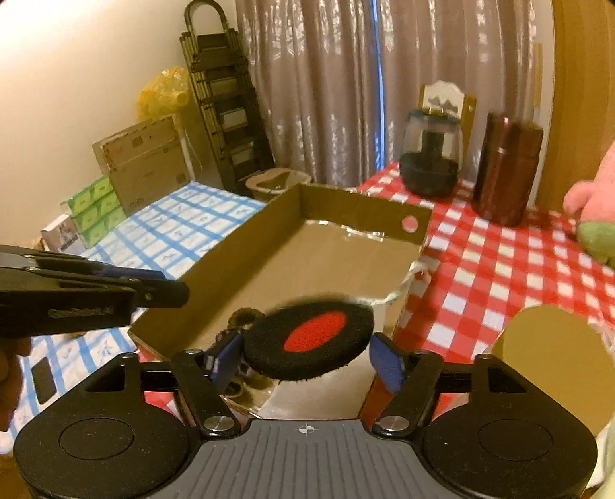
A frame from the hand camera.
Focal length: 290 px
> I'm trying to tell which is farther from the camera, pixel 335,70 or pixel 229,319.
pixel 335,70
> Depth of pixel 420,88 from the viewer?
~1.21m
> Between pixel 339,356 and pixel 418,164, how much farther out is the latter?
~0.40m
